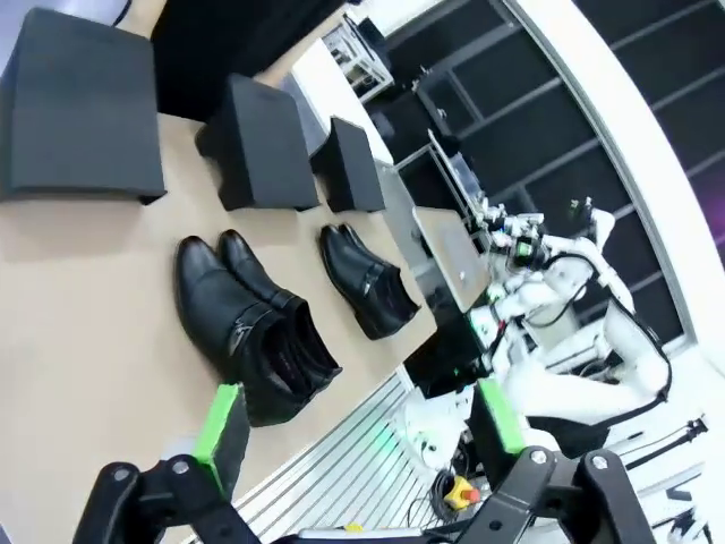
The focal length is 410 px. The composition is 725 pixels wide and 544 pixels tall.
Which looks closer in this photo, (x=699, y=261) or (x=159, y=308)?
(x=159, y=308)

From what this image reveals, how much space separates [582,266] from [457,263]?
4.189 feet

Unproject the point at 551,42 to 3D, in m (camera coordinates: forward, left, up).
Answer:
(3.665, -2.078, 2.592)

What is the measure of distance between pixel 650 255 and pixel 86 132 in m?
5.153

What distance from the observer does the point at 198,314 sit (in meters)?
0.474

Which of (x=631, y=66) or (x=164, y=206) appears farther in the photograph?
(x=631, y=66)

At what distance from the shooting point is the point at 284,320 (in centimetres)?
50.7

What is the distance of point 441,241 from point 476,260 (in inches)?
30.59

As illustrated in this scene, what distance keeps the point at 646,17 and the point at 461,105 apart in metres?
2.616

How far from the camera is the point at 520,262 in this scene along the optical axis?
1.104 m

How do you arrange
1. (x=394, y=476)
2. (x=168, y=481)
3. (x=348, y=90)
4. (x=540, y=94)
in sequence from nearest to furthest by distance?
(x=168, y=481) < (x=394, y=476) < (x=348, y=90) < (x=540, y=94)

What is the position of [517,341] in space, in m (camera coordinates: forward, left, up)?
(2.657, -1.060, -0.434)

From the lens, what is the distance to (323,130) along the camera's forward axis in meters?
1.250

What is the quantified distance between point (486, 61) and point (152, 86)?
481.9 cm

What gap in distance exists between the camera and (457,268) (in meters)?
2.272

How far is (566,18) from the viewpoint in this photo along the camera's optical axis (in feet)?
11.519

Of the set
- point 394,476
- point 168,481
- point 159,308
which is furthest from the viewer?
point 394,476

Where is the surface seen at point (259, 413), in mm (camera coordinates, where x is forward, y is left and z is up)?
(476, 125, -165)

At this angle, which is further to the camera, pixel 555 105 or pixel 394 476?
pixel 555 105

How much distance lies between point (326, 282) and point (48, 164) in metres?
0.577

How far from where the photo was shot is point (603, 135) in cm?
382.4

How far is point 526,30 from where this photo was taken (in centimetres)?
397.5

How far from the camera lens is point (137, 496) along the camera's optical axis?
9.0 cm
